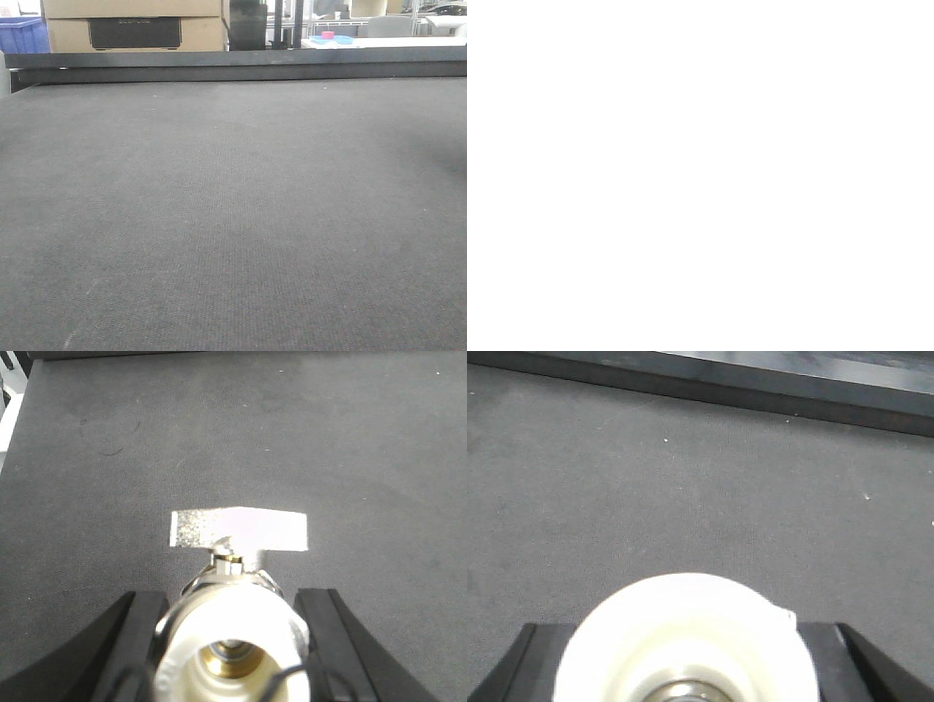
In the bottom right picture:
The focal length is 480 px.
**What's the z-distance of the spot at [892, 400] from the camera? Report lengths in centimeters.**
81.5 centimeters.

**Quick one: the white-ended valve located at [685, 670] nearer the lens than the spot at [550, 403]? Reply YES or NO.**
YES.

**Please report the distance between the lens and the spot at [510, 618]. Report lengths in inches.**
19.5 inches.

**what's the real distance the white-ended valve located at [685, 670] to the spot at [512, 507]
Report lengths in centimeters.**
55.5 centimeters.

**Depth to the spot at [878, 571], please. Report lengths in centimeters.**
62.1 centimeters.

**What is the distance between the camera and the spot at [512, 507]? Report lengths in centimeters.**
60.3 centimeters.

